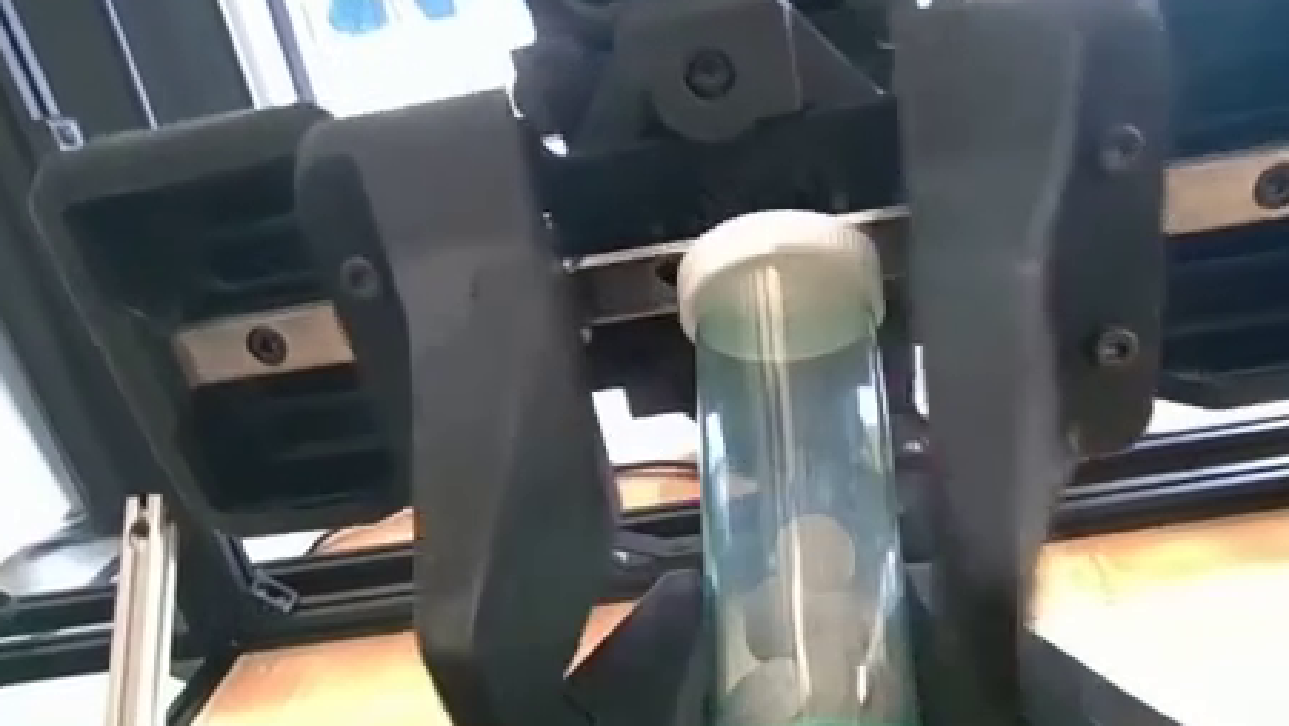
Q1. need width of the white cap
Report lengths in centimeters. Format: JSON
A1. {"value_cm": 2.3}

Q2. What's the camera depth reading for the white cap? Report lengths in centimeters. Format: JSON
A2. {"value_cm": 10.4}

